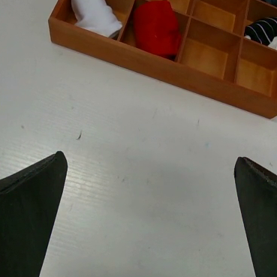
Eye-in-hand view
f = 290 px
Going by depth from the camera, is the spot at pixel [173, 227] the nearer one relative to the spot at pixel [257, 121]? Answer yes or no. yes
What's the z-distance of the tray near [170, 73] from the camera in centimeters? Leave out the unit. 39.9
Estimate depth: the spot at pixel [155, 148]. Answer in centimeters. Leave out the unit. 39.8
Measure the spot at pixel [146, 154] to the spot at pixel [140, 91], straight line. Answer in centimeters. Leave out the unit. 9.1
